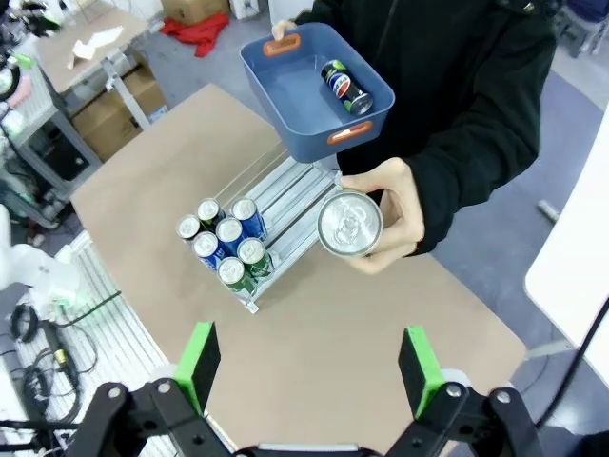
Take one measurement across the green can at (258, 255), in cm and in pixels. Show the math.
Actual span ≈ 4.8 cm
Edges: (244, 265), (266, 251)
Span in the image = sqrt((266 - 244)^2 + (265 - 251)^2) = 26 px
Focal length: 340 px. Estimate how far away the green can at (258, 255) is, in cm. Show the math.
Depth = focal length * actual span / span in the image = 340 * 4.8 / 26 = 62.8 cm
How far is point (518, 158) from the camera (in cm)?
46.2
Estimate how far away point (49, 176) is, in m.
1.580
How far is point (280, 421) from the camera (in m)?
0.636
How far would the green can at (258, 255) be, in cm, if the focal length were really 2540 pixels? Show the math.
Depth = focal length * actual span / span in the image = 2540 * 4.8 / 26 = 468.9 cm
